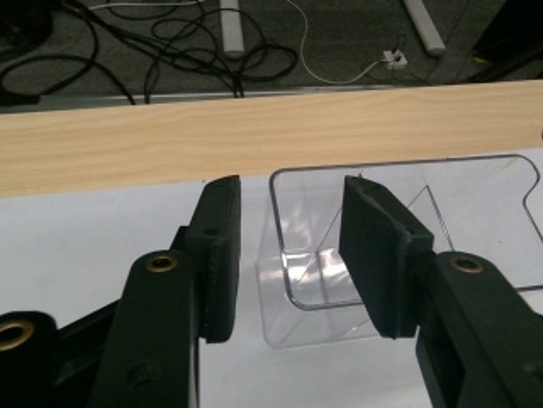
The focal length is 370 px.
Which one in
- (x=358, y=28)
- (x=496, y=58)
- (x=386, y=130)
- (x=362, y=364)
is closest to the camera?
(x=362, y=364)

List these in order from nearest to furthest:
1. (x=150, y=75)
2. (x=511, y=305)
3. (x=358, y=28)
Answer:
(x=511, y=305) < (x=150, y=75) < (x=358, y=28)

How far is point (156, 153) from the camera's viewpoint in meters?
0.301

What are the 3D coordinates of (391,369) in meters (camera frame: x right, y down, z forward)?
(0.072, 0.099, 0.221)

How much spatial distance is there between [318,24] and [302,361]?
4.511ft

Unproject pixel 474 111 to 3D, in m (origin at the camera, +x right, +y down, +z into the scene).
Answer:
(0.195, -0.089, 0.354)

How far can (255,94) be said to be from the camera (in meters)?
1.166

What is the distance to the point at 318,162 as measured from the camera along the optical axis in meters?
0.311

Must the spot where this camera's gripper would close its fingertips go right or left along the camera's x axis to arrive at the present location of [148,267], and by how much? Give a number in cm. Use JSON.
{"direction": "left", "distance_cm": 3.2}

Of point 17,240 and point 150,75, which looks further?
point 150,75

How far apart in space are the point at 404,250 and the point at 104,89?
1229 millimetres

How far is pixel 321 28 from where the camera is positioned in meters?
1.349

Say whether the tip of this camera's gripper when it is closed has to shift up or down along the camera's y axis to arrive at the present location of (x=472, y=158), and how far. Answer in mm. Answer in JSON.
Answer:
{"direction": "up", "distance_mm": 29}

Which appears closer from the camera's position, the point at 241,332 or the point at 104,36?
the point at 241,332

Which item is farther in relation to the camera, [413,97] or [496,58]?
[496,58]

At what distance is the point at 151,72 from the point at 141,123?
3.145 feet

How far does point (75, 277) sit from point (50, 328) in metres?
0.190

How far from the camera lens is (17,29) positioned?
3.593ft

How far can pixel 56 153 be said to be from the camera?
292mm

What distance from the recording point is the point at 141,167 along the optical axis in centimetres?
29.4

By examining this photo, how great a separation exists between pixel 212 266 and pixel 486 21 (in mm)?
1785

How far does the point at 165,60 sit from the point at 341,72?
1.933ft

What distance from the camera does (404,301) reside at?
80mm

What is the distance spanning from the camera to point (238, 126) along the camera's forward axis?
0.321m

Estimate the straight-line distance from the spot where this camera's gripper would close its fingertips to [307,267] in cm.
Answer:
13.6

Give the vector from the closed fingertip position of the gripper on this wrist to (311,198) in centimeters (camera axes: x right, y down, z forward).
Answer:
(1.2, -1.1, 7.5)

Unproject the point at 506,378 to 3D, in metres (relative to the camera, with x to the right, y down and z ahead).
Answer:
(0.031, 0.023, 0.049)
